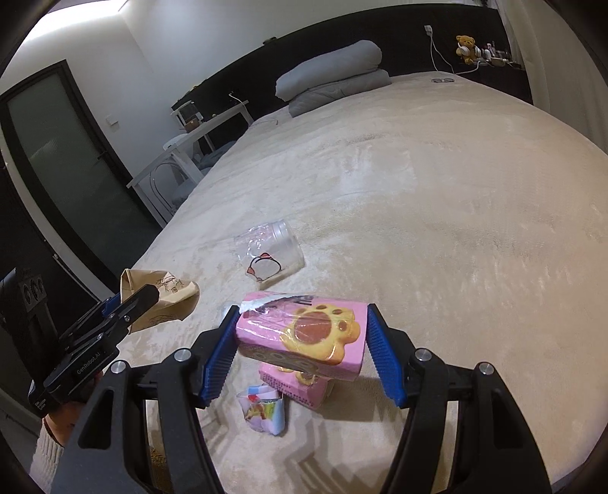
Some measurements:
What distance is the small colourful wrapper at 264,412 from the camera at?
(A) 29.7 cm (B) 17.7 cm
Answer:
(B) 17.7 cm
What distance is the pink paw-print snack box at 304,338 from the camera at?
(A) 9.6 cm (B) 15.6 cm (C) 25.4 cm
Answer:
(A) 9.6 cm
What distance is the surface at 300,401 from the camera at?
(A) 3.6 cm (B) 17.6 cm (C) 8.0 cm (D) 1.7 cm
Answer:
(B) 17.6 cm
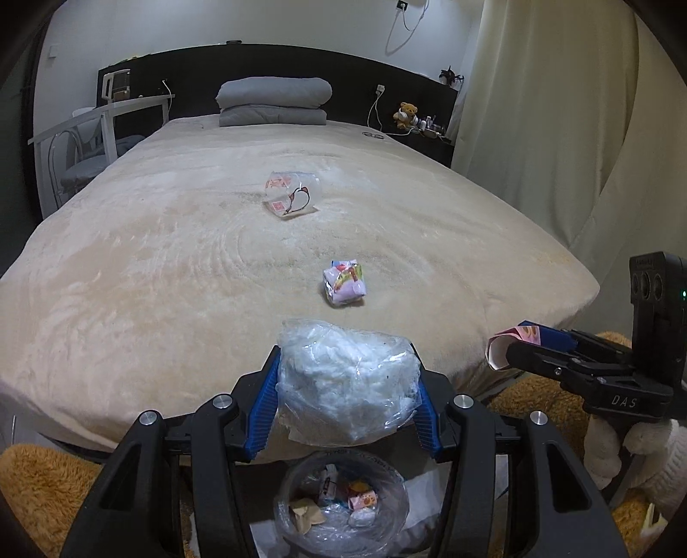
What distance is the small wrapper at 345,286 from the camera at?
(A) 43.4 cm (B) 29.8 cm
Answer:
(B) 29.8 cm
What distance is the crinkly plastic bag at 348,382 from the camera at?
(A) 4.5 cm (B) 7.8 cm
Answer:
(B) 7.8 cm
What distance is the bed at 129,266 from the camera at?
(A) 25.9 cm (B) 56.4 cm
Answer:
(A) 25.9 cm
